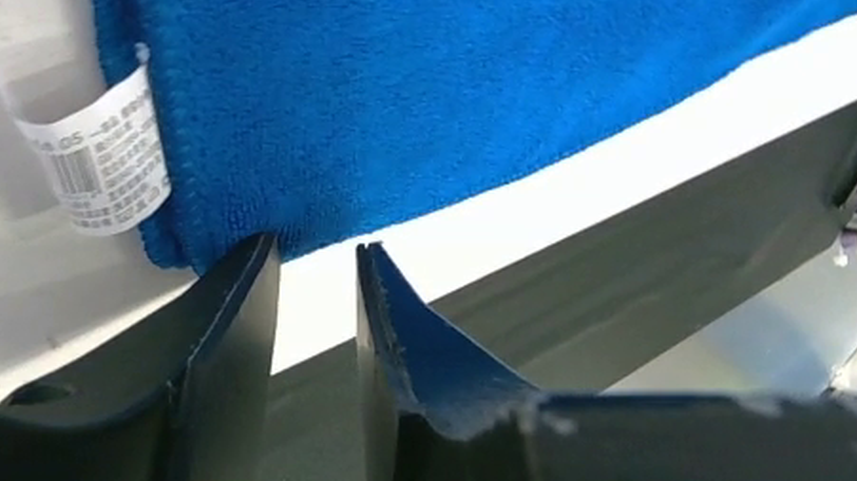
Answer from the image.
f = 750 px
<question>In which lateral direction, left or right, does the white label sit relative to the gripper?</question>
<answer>left</answer>
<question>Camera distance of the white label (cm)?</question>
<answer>11.2 centimeters</answer>
